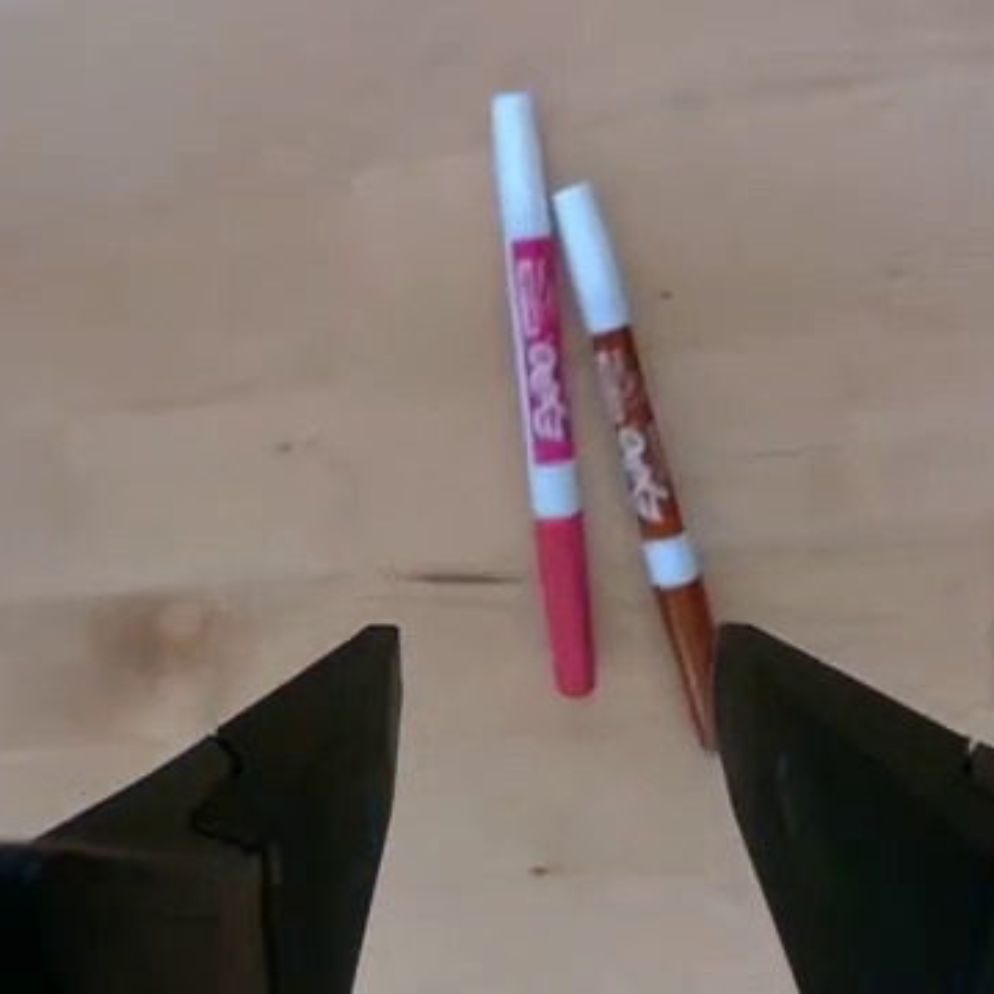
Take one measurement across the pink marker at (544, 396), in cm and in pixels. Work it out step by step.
Real span ≈ 13.2 cm
Edge pixels: (515, 96), (574, 695)
Apparent span = √((574 − 515)² + (695 − 96)²) = 602 px
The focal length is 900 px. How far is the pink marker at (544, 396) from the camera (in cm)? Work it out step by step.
Depth = focal length × real span / apparent span = 900 × 13.2 / 602 = 19.7 cm
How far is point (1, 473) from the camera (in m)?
0.221
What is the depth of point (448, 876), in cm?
24.4
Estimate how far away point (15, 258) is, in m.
0.204
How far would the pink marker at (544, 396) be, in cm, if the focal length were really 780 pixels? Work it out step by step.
Depth = focal length × real span / apparent span = 780 × 13.2 / 602 = 17.1 cm
